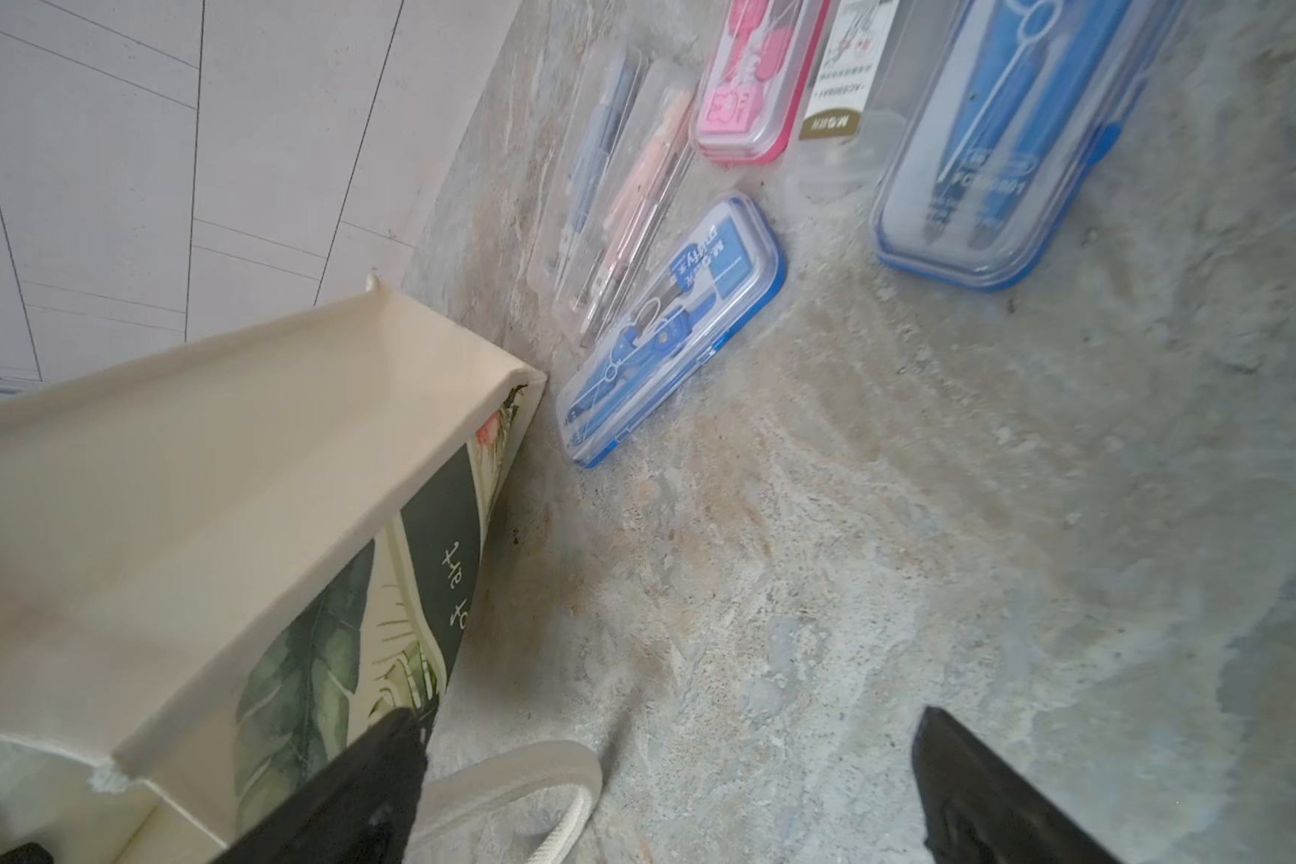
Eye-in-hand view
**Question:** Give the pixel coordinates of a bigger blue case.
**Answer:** column 1010, row 126

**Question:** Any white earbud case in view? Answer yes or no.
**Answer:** No

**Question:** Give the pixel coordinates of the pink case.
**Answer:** column 748, row 71

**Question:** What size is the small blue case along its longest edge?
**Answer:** 15.4 centimetres

